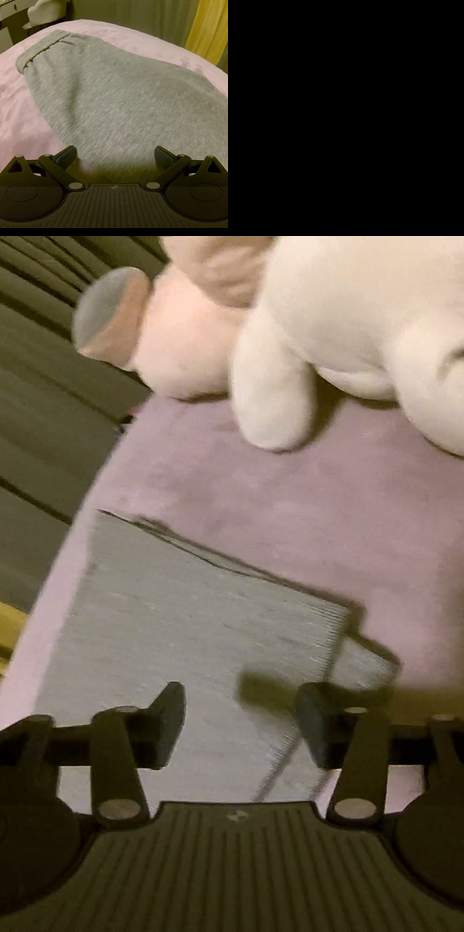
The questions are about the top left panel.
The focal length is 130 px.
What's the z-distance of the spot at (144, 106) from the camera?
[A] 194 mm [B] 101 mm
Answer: A
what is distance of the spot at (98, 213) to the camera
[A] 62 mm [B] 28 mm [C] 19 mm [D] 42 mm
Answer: D
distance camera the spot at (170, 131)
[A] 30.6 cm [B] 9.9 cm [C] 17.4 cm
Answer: C
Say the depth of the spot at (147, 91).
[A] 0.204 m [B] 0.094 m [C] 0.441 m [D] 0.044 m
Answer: A
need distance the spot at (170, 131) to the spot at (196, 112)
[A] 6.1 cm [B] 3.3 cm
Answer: A
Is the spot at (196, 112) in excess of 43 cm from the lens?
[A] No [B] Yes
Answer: A
